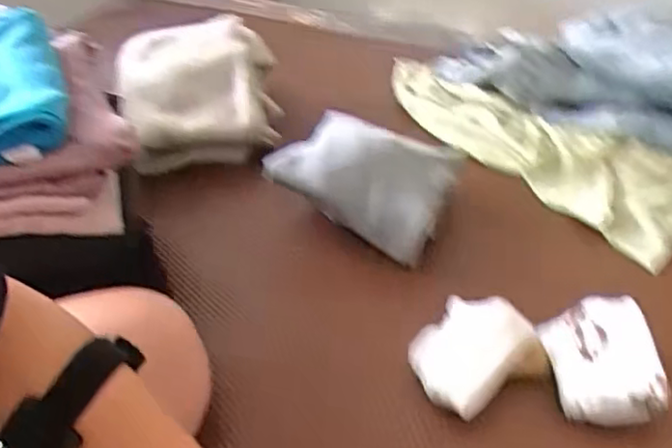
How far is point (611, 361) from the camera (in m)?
0.487
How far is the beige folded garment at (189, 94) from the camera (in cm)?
83.0
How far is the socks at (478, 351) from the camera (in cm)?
52.3
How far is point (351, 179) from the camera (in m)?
0.656
